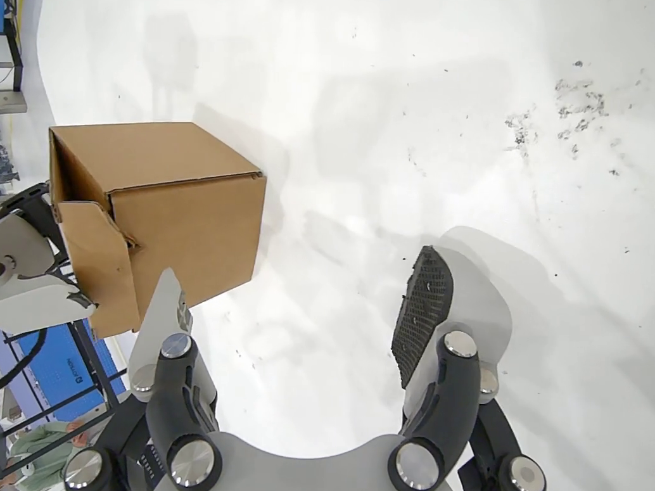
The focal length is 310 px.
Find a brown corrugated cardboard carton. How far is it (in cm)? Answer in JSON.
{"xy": [143, 198], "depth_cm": 12.4}
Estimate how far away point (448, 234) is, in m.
0.113
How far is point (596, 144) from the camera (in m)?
0.076
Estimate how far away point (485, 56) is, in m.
0.087
